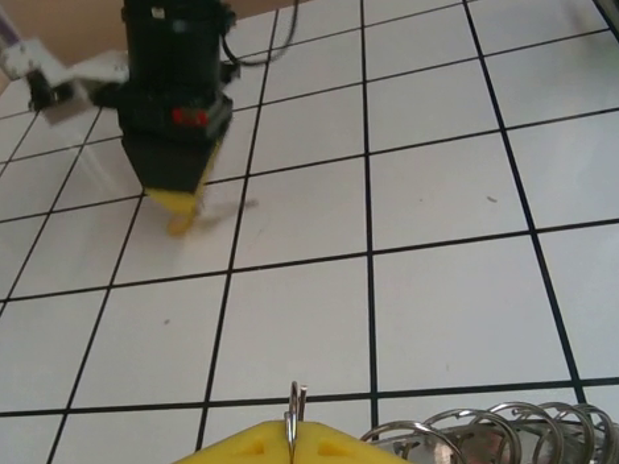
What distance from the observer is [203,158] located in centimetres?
32.5

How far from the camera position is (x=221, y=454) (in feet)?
0.25

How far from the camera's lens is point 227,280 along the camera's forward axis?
36.4cm

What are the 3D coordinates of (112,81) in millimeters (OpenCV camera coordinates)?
(-120, -92, 316)

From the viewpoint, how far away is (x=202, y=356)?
0.33 metres

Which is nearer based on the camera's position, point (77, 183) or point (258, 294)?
point (258, 294)

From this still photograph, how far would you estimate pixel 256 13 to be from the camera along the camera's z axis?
641 millimetres

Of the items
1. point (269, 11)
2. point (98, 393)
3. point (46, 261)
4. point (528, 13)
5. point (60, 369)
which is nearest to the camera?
point (98, 393)

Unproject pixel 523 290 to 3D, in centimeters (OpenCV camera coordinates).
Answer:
(12.1, 3.3, 29.9)

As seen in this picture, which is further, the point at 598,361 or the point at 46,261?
the point at 46,261

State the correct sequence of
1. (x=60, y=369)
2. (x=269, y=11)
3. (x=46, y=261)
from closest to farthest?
1. (x=60, y=369)
2. (x=46, y=261)
3. (x=269, y=11)

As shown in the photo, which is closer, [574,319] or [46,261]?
[574,319]

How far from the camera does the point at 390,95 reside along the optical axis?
45.4 centimetres

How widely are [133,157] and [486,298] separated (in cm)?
23.2

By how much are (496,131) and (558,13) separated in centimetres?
15.6

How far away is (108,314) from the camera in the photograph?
1.222ft

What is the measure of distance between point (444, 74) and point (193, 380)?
12.70 inches

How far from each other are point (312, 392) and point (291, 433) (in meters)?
0.22

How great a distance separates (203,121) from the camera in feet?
1.00

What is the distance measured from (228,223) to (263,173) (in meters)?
0.06

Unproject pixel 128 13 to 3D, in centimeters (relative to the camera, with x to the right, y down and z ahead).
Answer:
(-9.8, -11.8, 28.2)

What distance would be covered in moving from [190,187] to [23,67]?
0.12 m

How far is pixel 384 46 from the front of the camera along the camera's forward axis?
1.669ft
